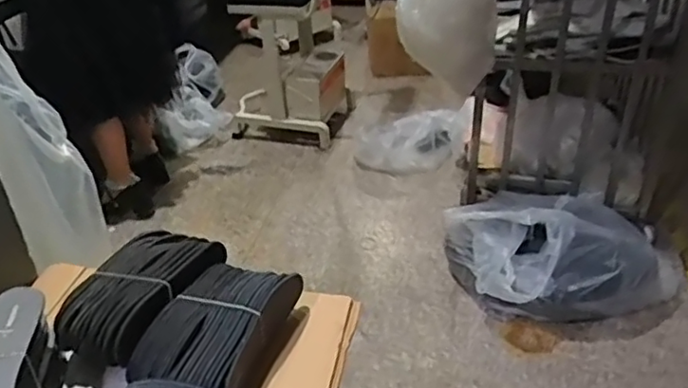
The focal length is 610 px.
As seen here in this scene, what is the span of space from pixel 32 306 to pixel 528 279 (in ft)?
3.997

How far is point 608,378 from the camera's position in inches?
56.32

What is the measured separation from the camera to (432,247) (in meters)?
1.877

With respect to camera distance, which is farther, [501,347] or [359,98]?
[359,98]

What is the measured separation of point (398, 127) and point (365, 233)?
0.673 meters

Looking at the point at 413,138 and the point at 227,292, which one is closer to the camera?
the point at 227,292

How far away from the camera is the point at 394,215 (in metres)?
2.059

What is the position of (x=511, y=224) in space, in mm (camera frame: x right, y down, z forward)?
(431, 78, 1574)

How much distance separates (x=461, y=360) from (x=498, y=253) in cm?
28.9

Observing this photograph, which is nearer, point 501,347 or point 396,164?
point 501,347

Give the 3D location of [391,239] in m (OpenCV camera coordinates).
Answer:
(0.149, 0.143, 1.929)

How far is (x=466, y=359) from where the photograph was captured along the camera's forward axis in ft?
4.842

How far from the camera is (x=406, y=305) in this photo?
1659 millimetres

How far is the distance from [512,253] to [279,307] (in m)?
0.984

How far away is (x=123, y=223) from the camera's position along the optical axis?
2066 mm

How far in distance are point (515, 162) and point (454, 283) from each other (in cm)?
42.2

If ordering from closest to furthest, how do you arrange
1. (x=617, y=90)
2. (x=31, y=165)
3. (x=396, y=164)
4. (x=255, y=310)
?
(x=255, y=310), (x=31, y=165), (x=617, y=90), (x=396, y=164)

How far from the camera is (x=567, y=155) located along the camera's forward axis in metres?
1.857

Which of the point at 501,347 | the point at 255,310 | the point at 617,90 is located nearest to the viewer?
the point at 255,310

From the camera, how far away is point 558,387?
1.414 m

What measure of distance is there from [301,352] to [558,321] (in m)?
1.005

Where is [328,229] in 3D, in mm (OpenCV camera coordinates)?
(-50, 116, 2033)

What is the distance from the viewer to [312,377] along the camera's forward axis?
764 millimetres
